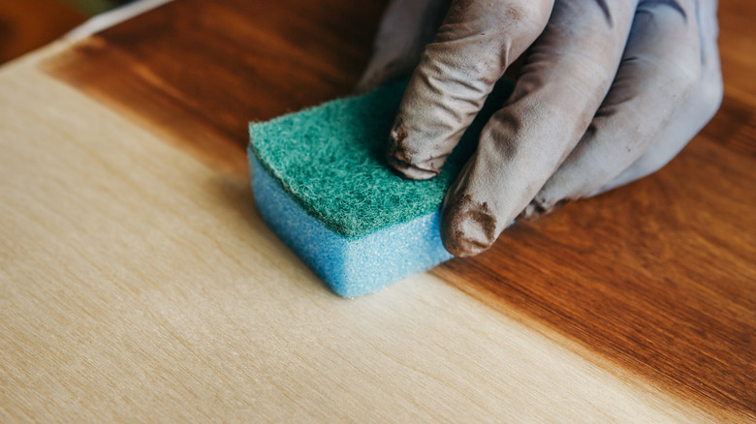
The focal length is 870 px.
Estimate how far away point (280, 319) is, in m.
0.261
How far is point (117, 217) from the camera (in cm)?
29.0
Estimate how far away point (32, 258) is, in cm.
27.5
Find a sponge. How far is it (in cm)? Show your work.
Pixel: (353, 190)
Edge pixels: (250, 147), (438, 227)
Size in pixels = √((438 - 250)² + (227 - 147)²) = 204 px
Real size ≈ 6.3 cm
Depth = focal length × real size / size in pixels = 870 × 6.3 / 204 = 26.9 cm
